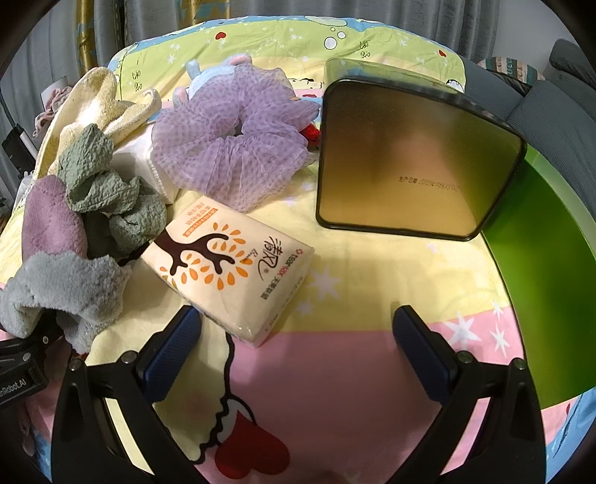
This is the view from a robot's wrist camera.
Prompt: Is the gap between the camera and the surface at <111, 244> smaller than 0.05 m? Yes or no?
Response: no

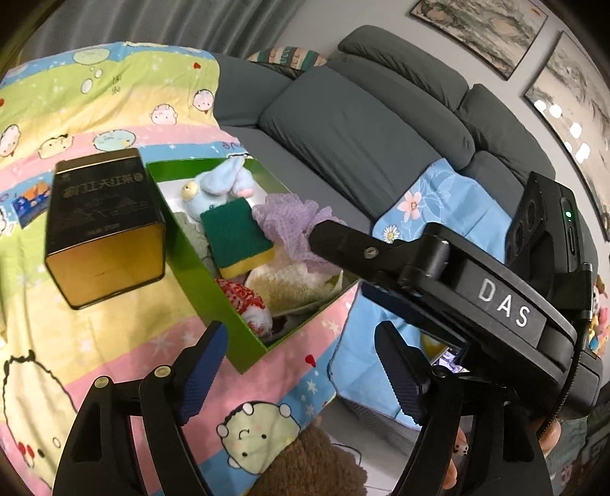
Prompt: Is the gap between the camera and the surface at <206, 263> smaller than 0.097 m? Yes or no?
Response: no

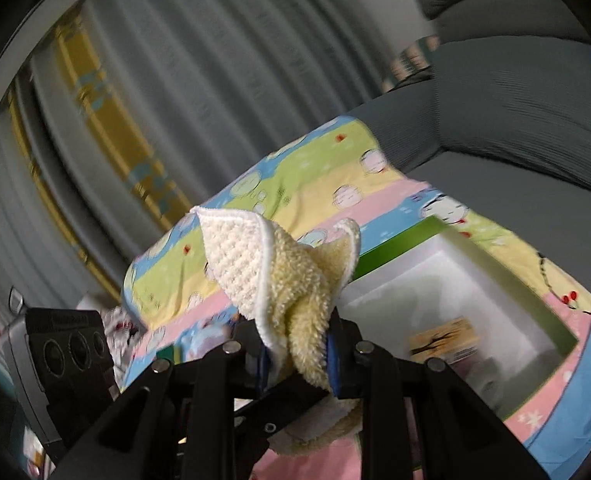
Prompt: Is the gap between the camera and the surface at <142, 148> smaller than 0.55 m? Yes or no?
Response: no

